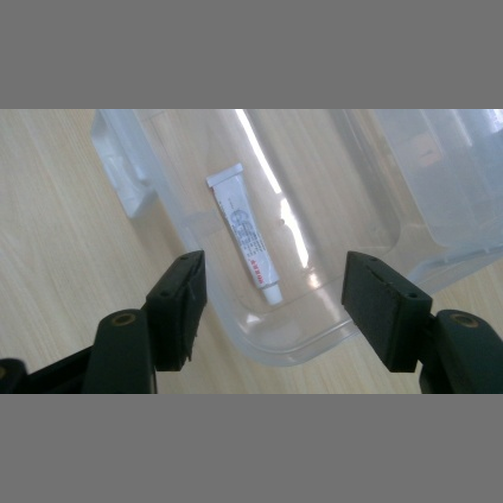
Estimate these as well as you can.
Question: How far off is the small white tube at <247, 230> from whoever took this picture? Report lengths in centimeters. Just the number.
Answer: 22.9

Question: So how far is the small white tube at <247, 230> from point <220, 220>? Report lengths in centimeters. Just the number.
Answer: 3.0

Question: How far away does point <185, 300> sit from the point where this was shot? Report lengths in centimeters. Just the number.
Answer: 7.5

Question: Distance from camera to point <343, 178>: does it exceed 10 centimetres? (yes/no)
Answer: yes

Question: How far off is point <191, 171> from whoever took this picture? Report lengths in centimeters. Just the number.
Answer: 24.0

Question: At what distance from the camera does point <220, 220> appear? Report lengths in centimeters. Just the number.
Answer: 24.2

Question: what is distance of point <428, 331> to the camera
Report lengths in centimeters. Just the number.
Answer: 6.9

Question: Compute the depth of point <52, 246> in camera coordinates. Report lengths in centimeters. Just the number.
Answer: 23.2

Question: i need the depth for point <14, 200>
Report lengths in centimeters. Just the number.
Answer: 23.0

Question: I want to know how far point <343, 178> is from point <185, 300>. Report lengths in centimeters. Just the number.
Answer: 22.2

